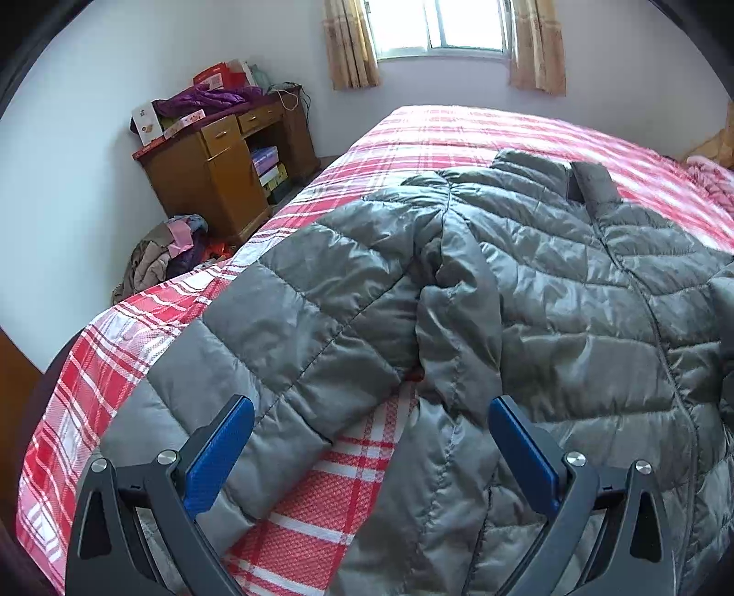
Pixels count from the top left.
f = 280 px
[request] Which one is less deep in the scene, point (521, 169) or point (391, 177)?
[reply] The closer one is point (521, 169).
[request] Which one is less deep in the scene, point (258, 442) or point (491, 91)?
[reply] The closer one is point (258, 442).
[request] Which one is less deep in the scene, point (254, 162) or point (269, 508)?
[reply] The closer one is point (269, 508).
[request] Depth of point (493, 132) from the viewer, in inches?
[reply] Its depth is about 22.8 inches.
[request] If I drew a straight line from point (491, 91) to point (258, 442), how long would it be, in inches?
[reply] ~83.8 inches
